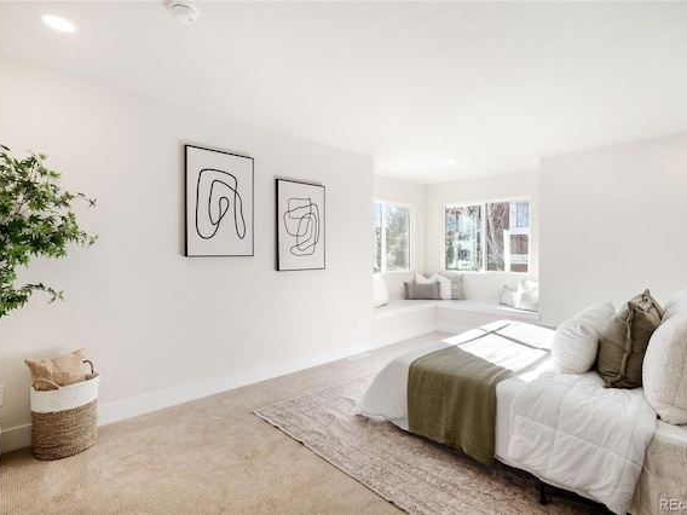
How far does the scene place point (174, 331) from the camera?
3012mm

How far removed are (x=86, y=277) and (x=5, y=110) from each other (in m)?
1.10

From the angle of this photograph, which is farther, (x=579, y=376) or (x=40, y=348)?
(x=40, y=348)

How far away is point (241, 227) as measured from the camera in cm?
334

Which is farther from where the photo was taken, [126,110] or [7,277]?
[126,110]

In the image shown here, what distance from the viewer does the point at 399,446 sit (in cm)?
233

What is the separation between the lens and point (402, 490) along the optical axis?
75.7 inches

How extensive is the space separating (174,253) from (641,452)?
3.07 meters

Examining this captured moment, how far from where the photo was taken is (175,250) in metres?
3.01

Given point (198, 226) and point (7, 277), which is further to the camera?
point (198, 226)

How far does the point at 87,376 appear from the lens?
247 centimetres

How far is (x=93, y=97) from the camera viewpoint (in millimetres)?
2627

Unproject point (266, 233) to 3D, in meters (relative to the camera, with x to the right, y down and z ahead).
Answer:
(-0.72, -0.22, 3.58)

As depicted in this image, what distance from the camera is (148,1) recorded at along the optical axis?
5.88 ft

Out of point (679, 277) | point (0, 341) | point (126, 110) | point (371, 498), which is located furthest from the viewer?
point (679, 277)

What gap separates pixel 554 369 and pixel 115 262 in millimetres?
2970

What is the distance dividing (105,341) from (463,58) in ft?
9.93

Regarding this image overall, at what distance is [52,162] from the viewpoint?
97.2 inches

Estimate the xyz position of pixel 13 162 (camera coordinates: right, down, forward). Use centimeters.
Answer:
(-190, -55, 221)

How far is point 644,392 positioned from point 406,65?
2206mm

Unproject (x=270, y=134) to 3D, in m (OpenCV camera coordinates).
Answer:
(-0.70, -1.17, 3.61)

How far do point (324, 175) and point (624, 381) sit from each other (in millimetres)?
3137

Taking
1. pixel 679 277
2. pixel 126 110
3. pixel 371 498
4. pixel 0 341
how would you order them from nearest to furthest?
pixel 371 498, pixel 0 341, pixel 126 110, pixel 679 277
